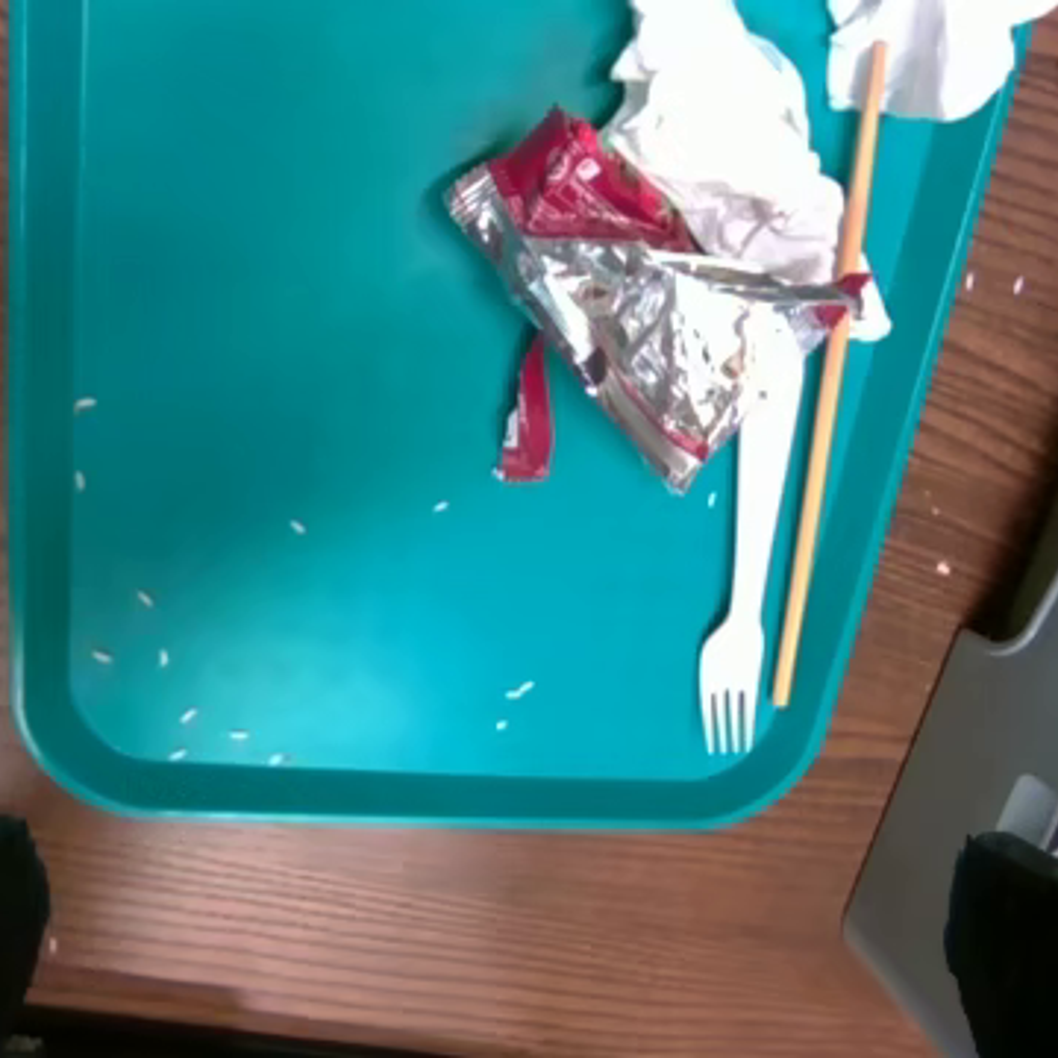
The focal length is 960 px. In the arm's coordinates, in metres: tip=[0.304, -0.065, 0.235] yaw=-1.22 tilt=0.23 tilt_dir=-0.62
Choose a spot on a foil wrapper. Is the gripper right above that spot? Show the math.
Foil wrapper: at (677, 324)
Where the gripper would land: (360, 405)
Gap right in the picture ≈ 0.097 m
Gap up in the picture ≈ 0.029 m
Picture right, in the arm's axes = (cos(yaw), sin(yaw)) = (cos(-1.22), sin(-1.22)) = (0.344, -0.939)
Picture up, in the arm's axes = (-sin(yaw), cos(yaw)) = (0.939, 0.344)
Move = gap right × picture right + gap up × picture up = 0.097 × (0.344, -0.939) + 0.029 × (0.939, 0.344) = (0.061, -0.081) m
Target = tip + move = (0.304, -0.065) + (0.061, -0.081) = (0.365, -0.146) m
Distance to move = √(0.061² + (-0.081)²) = 0.101 m
Lined up (within 0.02 m)? 0.101 ≥ 0.02, so no
